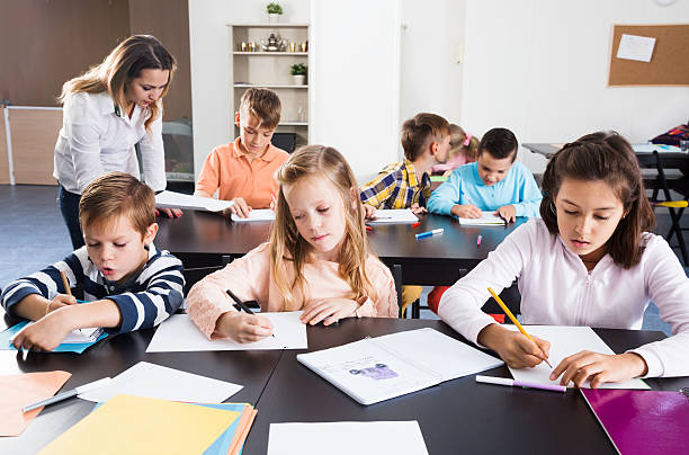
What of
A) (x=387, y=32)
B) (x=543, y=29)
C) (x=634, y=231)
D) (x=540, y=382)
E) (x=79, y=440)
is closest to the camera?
(x=79, y=440)

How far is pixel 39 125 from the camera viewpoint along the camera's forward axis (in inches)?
283

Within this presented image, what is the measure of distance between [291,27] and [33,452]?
565cm

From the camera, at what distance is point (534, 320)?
58.7 inches

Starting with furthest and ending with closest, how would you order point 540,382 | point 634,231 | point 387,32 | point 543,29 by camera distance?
point 543,29, point 387,32, point 634,231, point 540,382

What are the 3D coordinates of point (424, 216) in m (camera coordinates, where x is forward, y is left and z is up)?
(2.54, -0.34, 0.05)

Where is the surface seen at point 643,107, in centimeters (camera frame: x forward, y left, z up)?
(590, -294, 118)

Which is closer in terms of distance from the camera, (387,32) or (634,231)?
(634,231)

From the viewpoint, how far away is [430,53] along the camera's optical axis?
6.07 metres

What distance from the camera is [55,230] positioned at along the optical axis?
4.99 metres

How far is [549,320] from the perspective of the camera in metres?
1.46

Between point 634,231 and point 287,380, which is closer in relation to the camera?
point 287,380

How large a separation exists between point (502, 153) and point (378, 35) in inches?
85.7

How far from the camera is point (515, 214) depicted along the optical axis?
2443 millimetres

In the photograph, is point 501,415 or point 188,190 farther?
point 188,190

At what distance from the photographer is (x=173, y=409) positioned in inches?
34.1

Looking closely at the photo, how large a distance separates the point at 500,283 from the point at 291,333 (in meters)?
0.53

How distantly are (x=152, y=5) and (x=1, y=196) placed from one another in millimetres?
2753

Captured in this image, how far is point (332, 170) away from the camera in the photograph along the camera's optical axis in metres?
1.50

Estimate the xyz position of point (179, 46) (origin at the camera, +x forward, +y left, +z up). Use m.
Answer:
(7.21, 1.98, 2.17)

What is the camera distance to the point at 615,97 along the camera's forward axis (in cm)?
591

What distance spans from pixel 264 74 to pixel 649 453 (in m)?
5.79

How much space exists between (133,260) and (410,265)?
2.81ft
